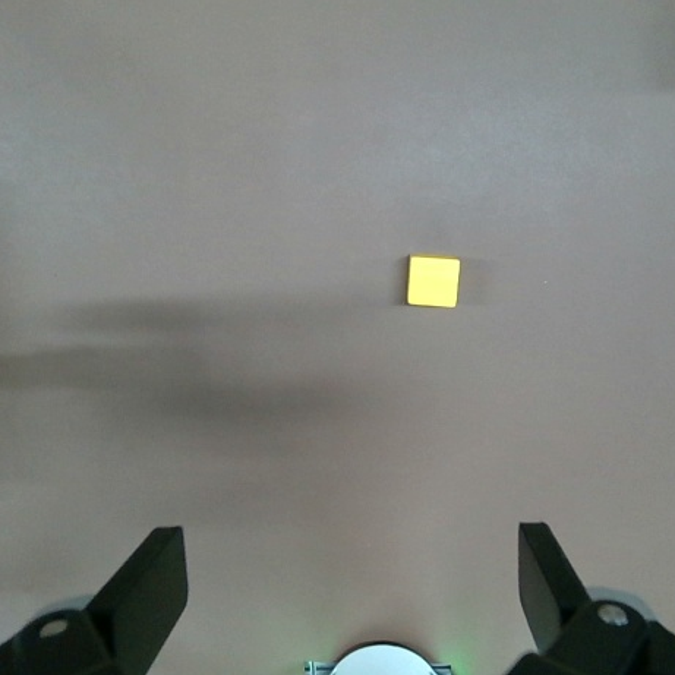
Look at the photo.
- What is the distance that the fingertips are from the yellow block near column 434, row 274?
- 433 millimeters
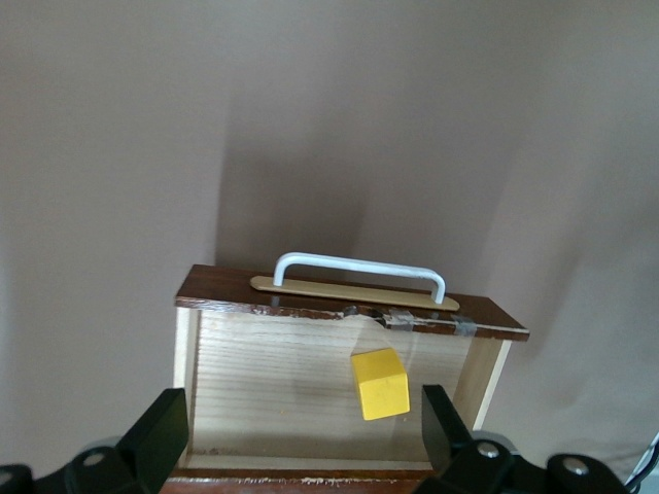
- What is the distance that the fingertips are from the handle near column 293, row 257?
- 203 millimeters
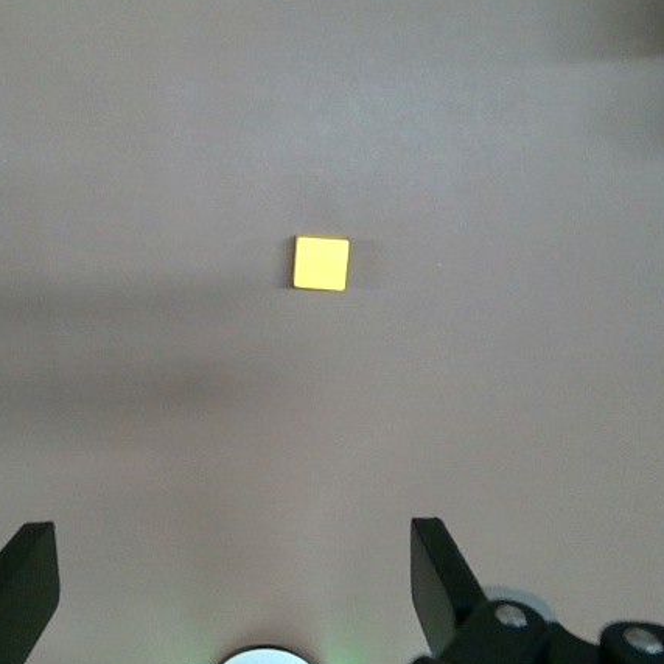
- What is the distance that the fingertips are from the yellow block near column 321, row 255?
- 436 millimeters
